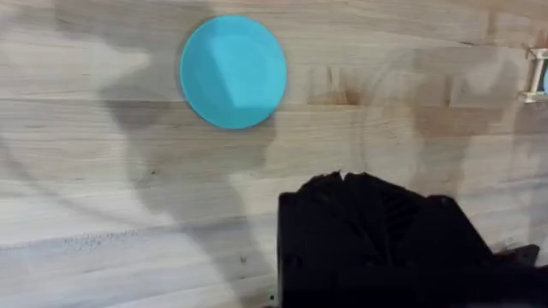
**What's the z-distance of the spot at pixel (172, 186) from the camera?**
Roughly 34.3 cm

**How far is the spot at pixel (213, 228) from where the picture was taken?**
Roughly 37.6 cm

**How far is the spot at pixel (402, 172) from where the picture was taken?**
Roughly 46.6 cm

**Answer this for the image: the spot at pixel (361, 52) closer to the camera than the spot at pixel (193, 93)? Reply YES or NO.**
NO

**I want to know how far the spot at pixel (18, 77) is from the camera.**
Roughly 26.8 cm

